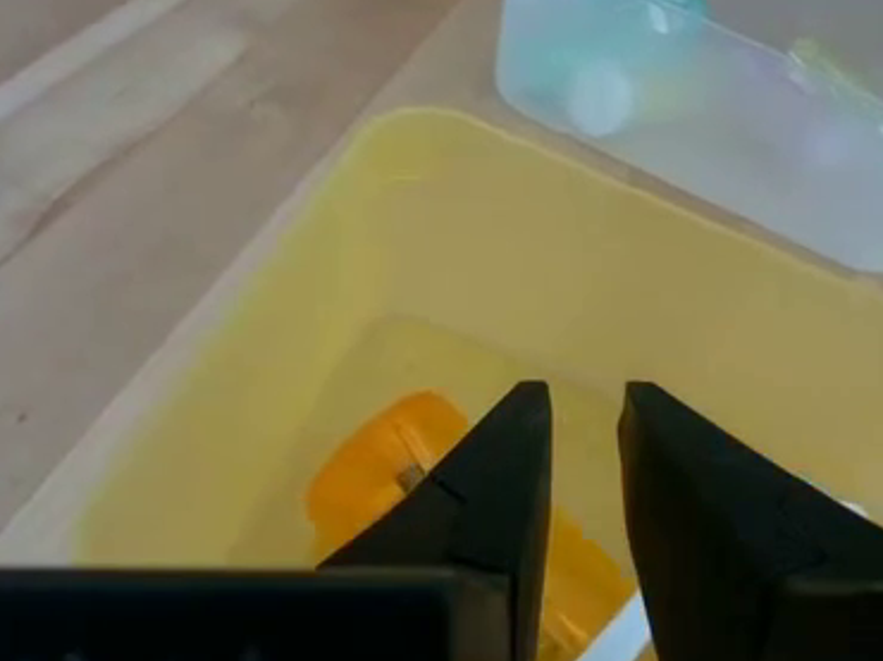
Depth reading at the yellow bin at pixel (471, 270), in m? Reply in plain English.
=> Depth: 0.212 metres.
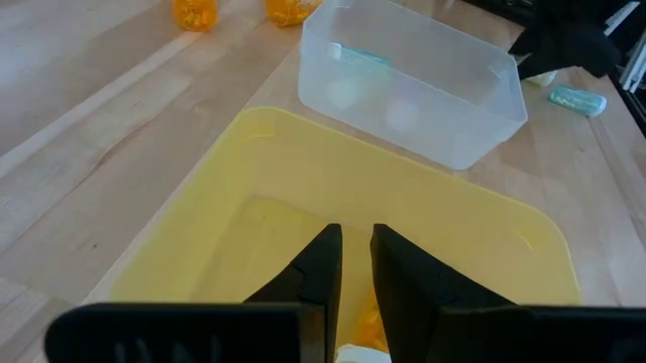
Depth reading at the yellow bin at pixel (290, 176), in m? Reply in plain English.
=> Depth: 0.212 metres.
